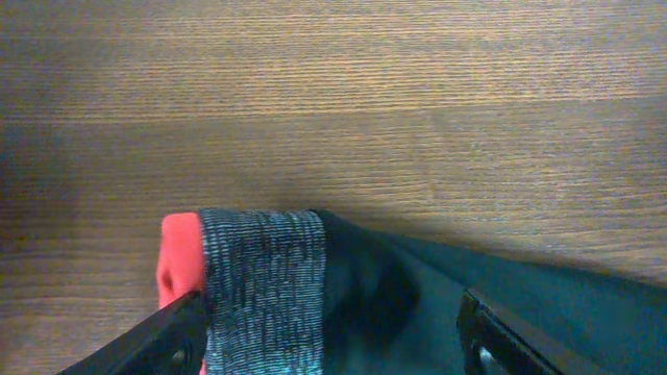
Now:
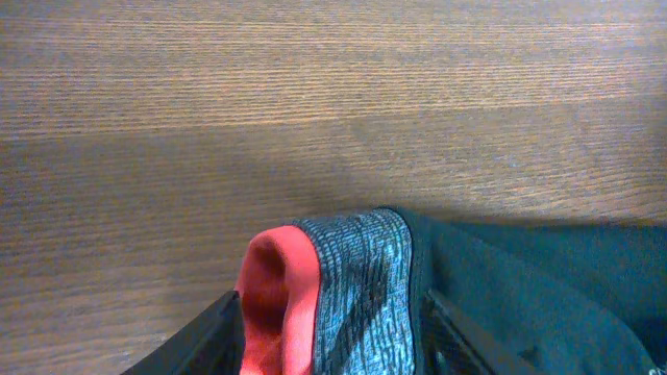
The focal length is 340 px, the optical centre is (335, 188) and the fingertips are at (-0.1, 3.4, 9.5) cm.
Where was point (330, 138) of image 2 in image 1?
[410, 127]
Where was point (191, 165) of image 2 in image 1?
[278, 148]
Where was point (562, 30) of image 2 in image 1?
out of view
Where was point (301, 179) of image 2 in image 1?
[379, 166]
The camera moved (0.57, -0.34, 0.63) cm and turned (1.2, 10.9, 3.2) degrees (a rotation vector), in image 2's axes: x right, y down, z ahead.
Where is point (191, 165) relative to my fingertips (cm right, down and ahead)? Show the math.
Match in image 1: (278, 148)
Lens distortion: small
With the camera's turn undone = (278, 148) rotated by (-1.2, -10.9, -3.2) degrees = (207, 159)
Shift in x = 207 - 191 = 16 px
Pixels from centre = 207 - 335 = -128 px
Depth = (focal length × move right - pixels from centre × move ahead) / shift = (340 × 0.57 - (-128) × 0.63) / 16 = (193.8 - (-80.64)) / 16 = 274.44 / 16 = 17.2 cm
Right of the camera = (x - centre x) × depth / focal length = (191 - 335) × 17.2 / 340 = -7.3 cm
Down from the camera = (y - centre y) × depth / focal length = (165 - 188) × 17.2 / 340 = -1.2 cm
Offset = (right, down, depth) - fingertips = (-7.3, -1.2, 17.2) - (-0.1, 3.4, 9.5) = (-7.2, -4.6, 7.7) cm
Would closing now pinch that exact spot? no
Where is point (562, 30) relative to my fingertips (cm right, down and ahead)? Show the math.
Match in image 1: out of view, so can't triangulate
Depth by eye ≈ 23.4 cm
Right of the camera ≈ 15.9 cm
Down from the camera ≈ -11.0 cm
Offset = (right, down, depth) - fingertips = (15.9, -11.0, 23.4) - (-0.1, 3.4, 9.5) = (16.0, -14.4, 13.9) cm
Would closing now pinch that exact spot? no
